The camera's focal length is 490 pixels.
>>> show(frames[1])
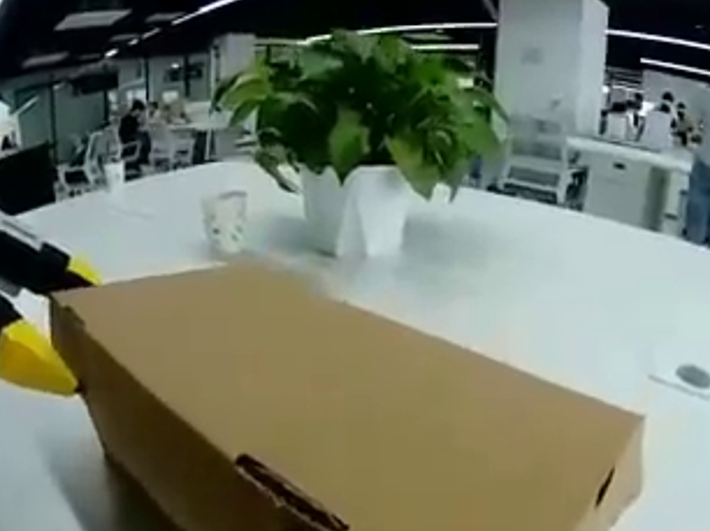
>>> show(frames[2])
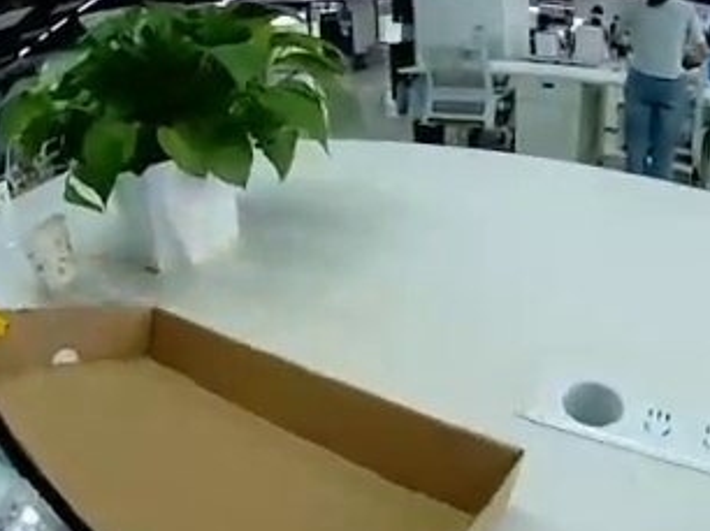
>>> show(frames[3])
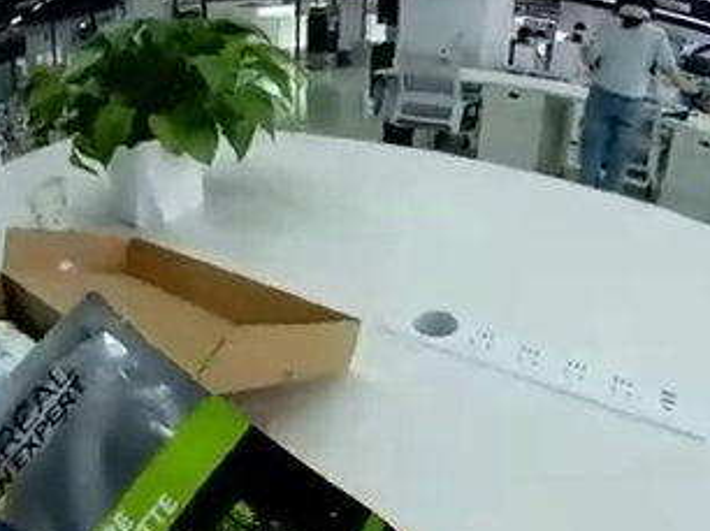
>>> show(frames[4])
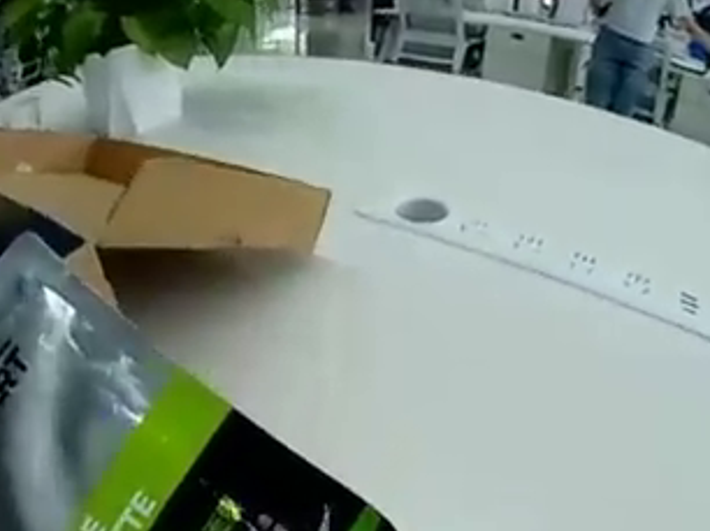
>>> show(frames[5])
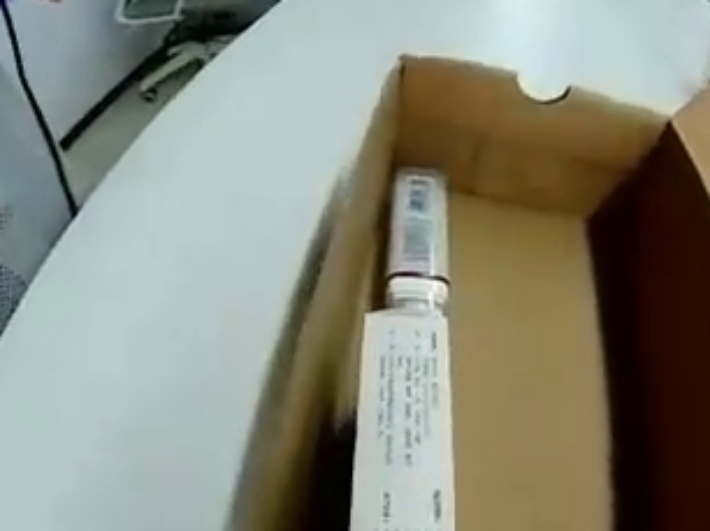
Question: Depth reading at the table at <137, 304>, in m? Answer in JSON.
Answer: {"result_m": 0.24}

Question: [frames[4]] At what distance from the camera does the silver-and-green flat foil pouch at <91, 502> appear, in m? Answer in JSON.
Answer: {"result_m": 0.09}

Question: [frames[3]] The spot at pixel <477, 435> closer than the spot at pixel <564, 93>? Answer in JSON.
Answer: {"result": true}

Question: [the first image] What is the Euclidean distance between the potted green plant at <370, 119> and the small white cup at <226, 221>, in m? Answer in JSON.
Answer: {"result_m": 0.26}

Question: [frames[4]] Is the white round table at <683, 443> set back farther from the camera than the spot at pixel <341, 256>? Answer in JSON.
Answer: {"result": false}

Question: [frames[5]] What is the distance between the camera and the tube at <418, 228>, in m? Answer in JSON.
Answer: {"result_m": 0.24}

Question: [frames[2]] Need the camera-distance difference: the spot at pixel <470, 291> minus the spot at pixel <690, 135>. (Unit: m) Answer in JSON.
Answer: {"result_m": -1.73}

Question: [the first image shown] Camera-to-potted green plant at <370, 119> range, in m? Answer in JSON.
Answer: {"result_m": 0.58}

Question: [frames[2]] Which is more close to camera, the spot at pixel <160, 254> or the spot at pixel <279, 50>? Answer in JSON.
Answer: {"result": "spot at pixel <279, 50>"}

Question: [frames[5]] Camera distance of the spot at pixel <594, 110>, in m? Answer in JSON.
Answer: {"result_m": 0.23}

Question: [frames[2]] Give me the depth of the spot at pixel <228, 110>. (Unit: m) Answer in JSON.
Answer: {"result_m": 0.46}

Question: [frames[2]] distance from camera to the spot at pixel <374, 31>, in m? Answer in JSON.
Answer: {"result_m": 5.66}

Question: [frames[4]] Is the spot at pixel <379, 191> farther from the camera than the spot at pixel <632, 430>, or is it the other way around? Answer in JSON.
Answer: {"result": "spot at pixel <379, 191>"}

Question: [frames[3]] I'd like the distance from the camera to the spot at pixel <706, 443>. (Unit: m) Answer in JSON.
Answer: {"result_m": 0.28}

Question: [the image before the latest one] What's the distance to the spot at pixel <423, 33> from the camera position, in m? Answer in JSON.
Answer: {"result_m": 2.99}

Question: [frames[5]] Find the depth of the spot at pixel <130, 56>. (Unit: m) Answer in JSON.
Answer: {"result_m": 1.86}

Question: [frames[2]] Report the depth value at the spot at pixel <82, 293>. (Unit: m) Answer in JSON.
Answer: {"result_m": 0.53}

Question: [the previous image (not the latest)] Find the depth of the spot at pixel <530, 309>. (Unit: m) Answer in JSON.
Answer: {"result_m": 0.28}

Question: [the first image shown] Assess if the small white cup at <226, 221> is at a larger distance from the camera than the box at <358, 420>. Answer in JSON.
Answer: {"result": true}

